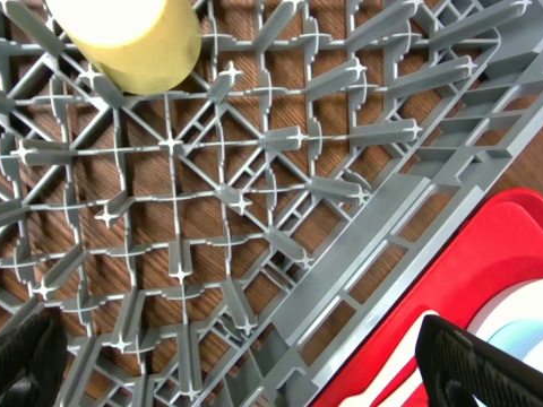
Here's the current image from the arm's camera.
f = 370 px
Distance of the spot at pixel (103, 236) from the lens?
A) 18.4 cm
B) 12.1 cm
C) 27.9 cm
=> C) 27.9 cm
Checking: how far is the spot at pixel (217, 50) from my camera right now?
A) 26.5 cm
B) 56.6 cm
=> A) 26.5 cm
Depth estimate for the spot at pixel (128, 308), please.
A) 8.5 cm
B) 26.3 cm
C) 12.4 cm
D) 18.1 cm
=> B) 26.3 cm
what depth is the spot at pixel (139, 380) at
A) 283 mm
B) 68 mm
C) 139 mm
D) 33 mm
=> A) 283 mm
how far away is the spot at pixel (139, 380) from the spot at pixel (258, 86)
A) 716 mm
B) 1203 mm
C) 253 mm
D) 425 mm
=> C) 253 mm
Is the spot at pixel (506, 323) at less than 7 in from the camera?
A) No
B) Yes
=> A) No
